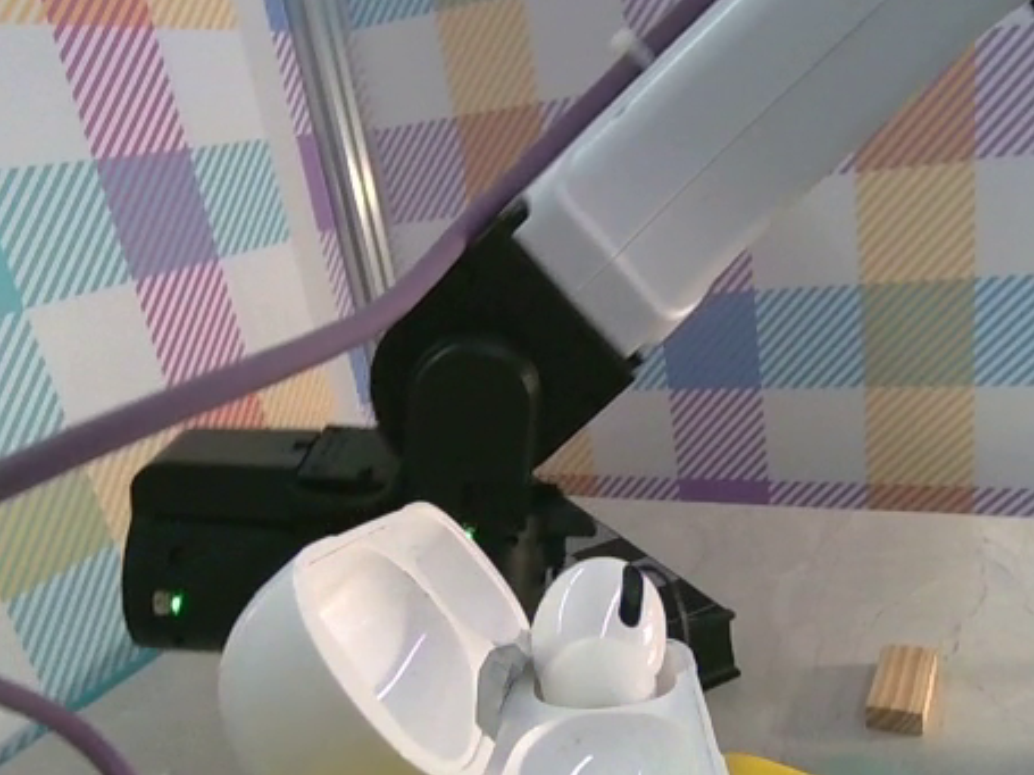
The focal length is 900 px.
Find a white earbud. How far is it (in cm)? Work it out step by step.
Location: (598, 630)
Edge pixels: (532, 632), (664, 632)
Size in the image = 664 - 532 = 132 px
True size ≈ 1.3 cm
Depth = focal length * true size / size in the image = 900 * 1.3 / 132 = 8.9 cm
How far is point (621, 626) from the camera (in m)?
0.087
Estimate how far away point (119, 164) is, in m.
0.656
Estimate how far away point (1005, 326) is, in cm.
69.4
